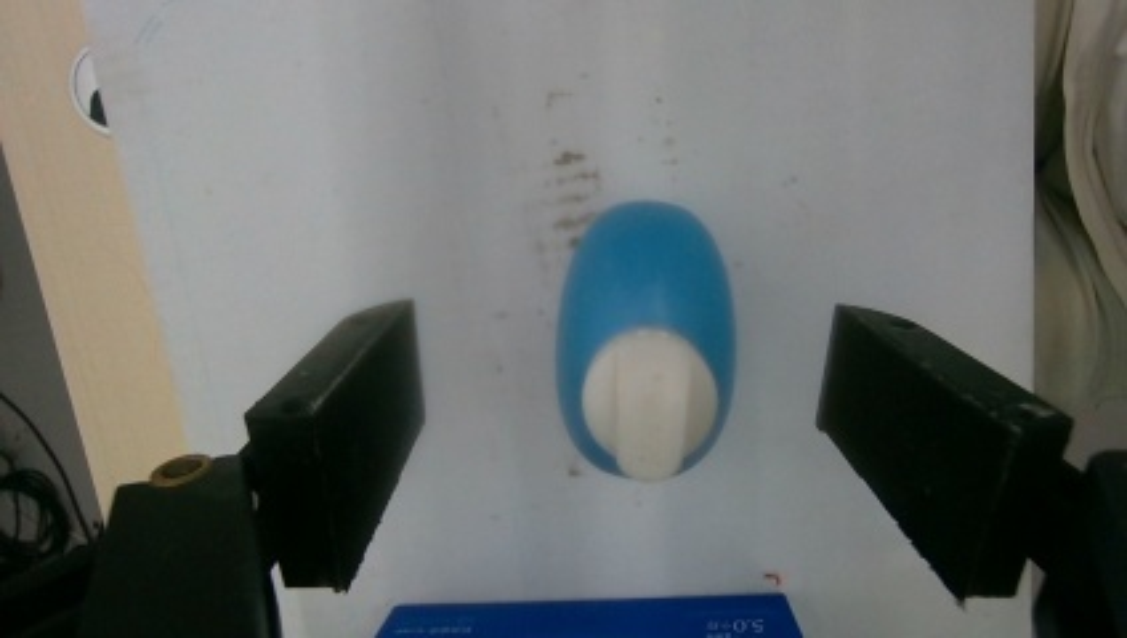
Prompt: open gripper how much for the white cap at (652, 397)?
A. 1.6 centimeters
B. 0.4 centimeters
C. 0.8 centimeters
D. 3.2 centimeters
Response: D. 3.2 centimeters

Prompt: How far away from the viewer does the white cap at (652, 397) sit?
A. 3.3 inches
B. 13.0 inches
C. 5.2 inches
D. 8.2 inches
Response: C. 5.2 inches

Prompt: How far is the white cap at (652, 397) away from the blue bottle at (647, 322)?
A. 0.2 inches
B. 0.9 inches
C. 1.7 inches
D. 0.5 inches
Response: B. 0.9 inches

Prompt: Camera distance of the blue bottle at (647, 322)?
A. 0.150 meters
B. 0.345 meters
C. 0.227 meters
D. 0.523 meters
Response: A. 0.150 meters

